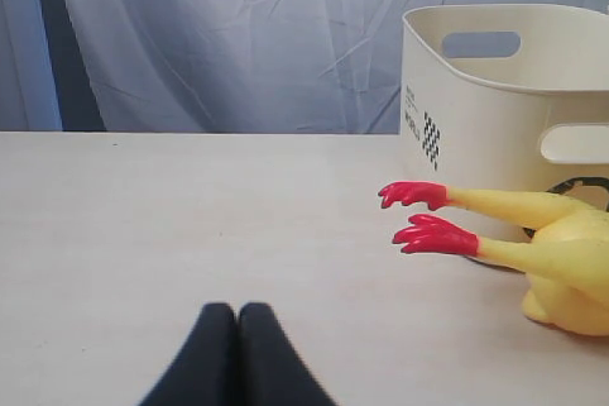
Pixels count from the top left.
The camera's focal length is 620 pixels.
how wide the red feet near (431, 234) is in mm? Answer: 21mm
